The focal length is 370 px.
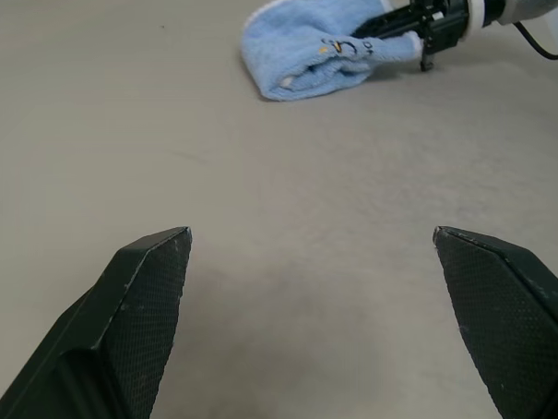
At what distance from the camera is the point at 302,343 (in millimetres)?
168

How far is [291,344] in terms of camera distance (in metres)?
0.167

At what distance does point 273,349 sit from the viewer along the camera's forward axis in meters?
0.165

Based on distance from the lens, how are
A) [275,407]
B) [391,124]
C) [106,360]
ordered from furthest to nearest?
1. [391,124]
2. [275,407]
3. [106,360]

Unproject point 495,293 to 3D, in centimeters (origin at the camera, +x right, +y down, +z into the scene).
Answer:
(4.5, 1.7, 7.5)

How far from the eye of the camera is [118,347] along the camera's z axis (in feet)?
0.203

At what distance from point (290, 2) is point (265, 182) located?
208mm

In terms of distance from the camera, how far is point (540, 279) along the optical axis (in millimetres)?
68

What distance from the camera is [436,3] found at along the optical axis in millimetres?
320

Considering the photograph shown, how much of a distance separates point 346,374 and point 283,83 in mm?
247

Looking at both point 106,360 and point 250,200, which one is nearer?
point 106,360

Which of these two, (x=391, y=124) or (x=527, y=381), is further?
(x=391, y=124)

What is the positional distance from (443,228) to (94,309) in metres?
0.088

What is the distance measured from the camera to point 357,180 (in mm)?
253

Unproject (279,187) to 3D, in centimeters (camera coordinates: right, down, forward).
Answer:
(0.1, -1.5, 24.8)

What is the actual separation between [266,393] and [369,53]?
0.953 ft

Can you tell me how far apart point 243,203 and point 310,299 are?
0.272ft

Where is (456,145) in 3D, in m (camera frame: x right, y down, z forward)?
(0.140, -0.051, 0.287)

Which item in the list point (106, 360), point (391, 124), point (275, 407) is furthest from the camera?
point (391, 124)

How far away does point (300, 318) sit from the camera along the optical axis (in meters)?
0.178

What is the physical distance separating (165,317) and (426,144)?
10.23 inches

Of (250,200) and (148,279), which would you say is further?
(250,200)

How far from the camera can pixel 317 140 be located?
288 millimetres
